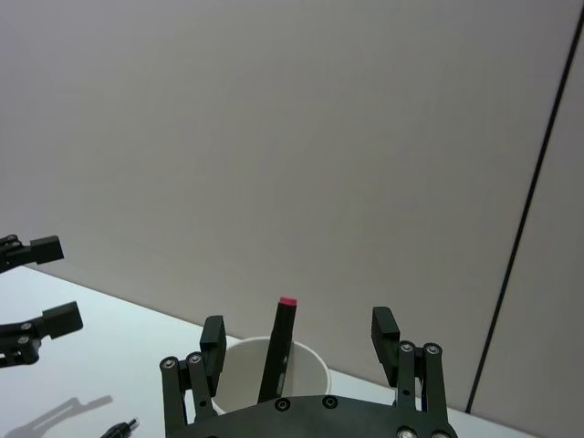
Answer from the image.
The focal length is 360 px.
What is the depth value of pixel (255, 69), in mm? Return JSON. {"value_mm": 355}
Check the photo: how much farther is pixel (152, 331) than pixel (111, 411), in mm? Return JSON. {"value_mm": 113}
I need to know if pixel (101, 244) is closer than 1000 mm to the camera. Return JSON. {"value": true}
how far is pixel (111, 411) from pixel (555, 231) in real life
Measure in mm. Return JSON. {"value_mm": 439}
Work out how far pixel (88, 367) is from pixel (101, 244). Measure in mm. Return JSON. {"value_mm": 176}
Is pixel (555, 231) set back farther from the camera than pixel (391, 341)? Return JSON. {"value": true}
How long would a straight line from pixel (255, 69) to pixel (391, 341) be, in mm? Return JSON. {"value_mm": 298}
How far from the camera would you say pixel (88, 367) is, in mm? Return JSON. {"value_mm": 400}
